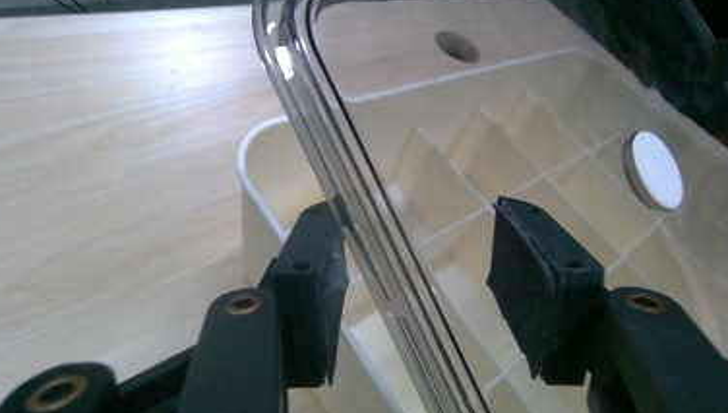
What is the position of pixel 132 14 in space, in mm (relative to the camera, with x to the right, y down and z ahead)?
(-159, -132, 293)

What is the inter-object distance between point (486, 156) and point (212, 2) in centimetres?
144.5

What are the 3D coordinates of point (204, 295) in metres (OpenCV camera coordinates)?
(-0.074, 0.042, 0.199)

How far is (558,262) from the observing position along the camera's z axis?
2.90 inches

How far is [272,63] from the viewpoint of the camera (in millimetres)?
93

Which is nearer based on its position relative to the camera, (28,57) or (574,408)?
(574,408)

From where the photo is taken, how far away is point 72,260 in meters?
0.191

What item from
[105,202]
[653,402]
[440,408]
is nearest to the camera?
[653,402]

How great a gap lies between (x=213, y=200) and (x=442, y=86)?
13.8 cm

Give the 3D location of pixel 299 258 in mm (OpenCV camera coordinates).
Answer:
(-12, 10, 78)

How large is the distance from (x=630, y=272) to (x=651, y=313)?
0.641 ft

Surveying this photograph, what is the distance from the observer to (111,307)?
18.5 centimetres

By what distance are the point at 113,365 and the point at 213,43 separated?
0.222 m

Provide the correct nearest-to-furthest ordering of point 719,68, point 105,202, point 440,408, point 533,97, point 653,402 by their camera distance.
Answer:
1. point 653,402
2. point 440,408
3. point 105,202
4. point 719,68
5. point 533,97

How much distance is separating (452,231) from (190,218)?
0.133 meters

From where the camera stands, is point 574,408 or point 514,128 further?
point 514,128

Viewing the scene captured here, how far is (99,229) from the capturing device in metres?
0.202

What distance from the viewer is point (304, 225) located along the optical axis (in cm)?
9.1

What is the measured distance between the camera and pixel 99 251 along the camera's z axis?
0.197 metres

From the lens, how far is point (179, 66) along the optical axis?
27.8 centimetres

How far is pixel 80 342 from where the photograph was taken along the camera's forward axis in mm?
174

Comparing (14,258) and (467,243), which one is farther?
(467,243)

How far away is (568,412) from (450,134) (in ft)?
0.568
